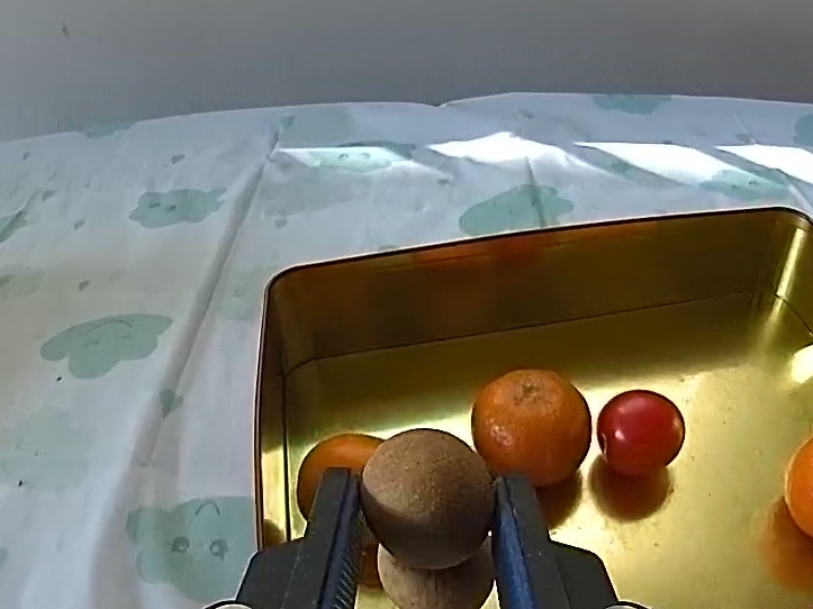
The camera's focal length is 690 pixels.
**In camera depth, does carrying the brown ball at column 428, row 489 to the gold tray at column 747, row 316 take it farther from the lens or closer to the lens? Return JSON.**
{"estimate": "farther"}

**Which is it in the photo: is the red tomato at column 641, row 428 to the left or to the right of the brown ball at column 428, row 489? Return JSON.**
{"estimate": "right"}

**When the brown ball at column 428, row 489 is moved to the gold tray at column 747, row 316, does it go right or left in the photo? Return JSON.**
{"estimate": "right"}

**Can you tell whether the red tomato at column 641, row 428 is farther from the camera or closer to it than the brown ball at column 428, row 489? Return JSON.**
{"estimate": "farther"}

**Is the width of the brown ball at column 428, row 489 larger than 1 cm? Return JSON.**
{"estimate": true}

